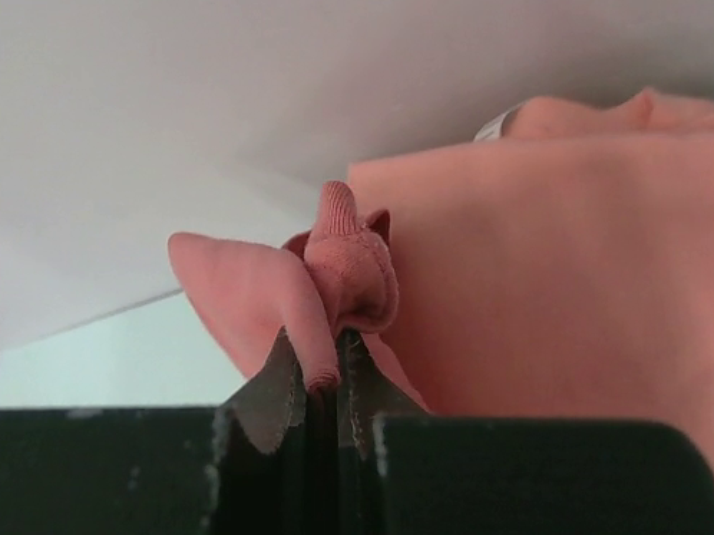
> Farther one, point (187, 201) or the red tee at (344, 267)? Reply in plain English.
Of the two, point (187, 201) and the red tee at (344, 267), the farther is point (187, 201).
> How far is it from point (105, 367) over to point (697, 420)? Reply in plain English.
A string stretched from point (105, 367) to point (697, 420) would measure 25.1 inches.
> Quick sanity check: point (697, 420) more than 4.4 inches out from the camera? Write 1 for yes and 0 for no.
1
